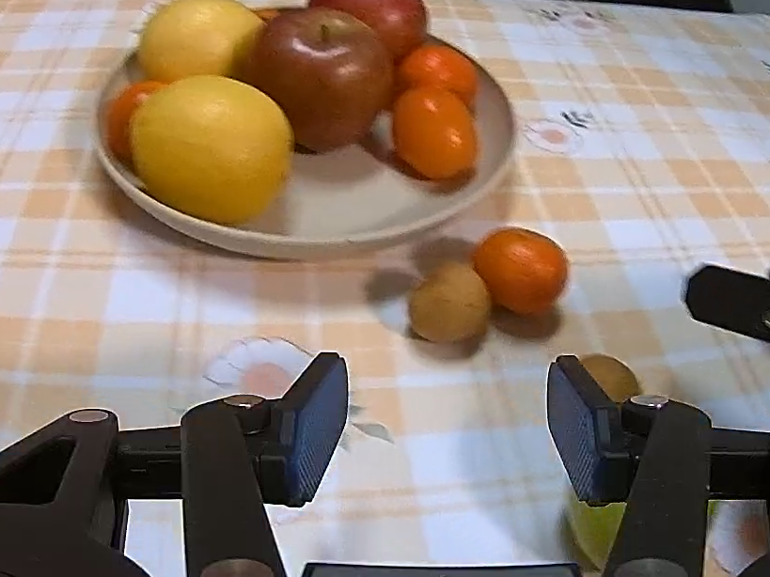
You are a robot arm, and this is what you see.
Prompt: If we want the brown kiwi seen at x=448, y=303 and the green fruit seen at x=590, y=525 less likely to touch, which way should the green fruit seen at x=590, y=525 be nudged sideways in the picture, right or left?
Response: Right

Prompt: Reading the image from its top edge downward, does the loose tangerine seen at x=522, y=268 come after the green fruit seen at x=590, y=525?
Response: No

